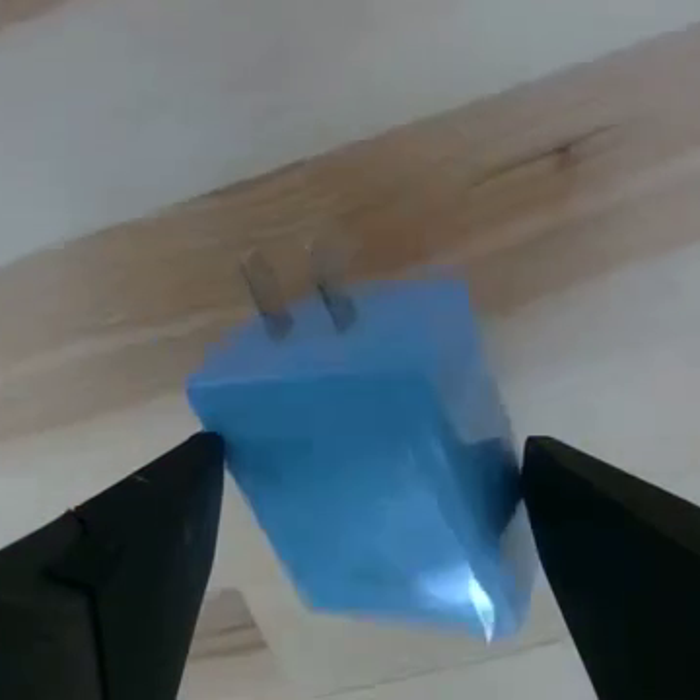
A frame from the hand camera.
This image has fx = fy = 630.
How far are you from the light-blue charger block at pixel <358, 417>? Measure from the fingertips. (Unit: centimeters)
1.6 cm
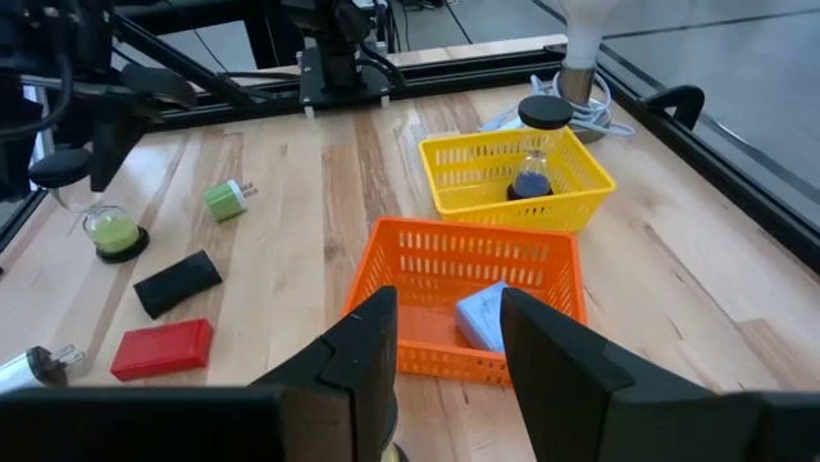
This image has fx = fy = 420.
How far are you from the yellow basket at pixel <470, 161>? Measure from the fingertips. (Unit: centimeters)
33.9 cm
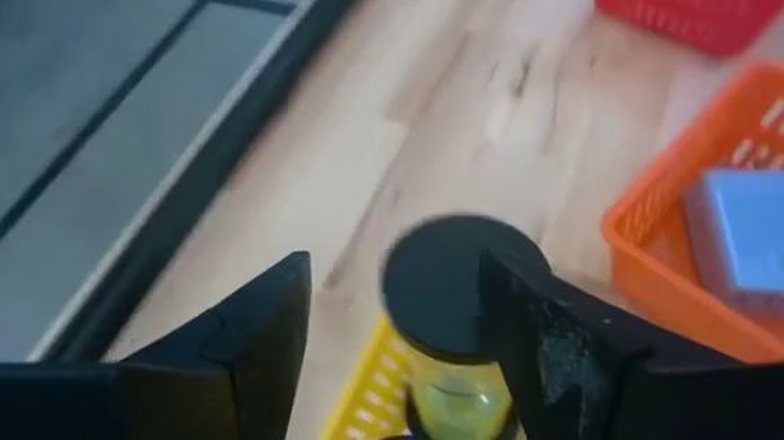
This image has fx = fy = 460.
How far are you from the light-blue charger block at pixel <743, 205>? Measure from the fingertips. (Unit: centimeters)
17.1 cm
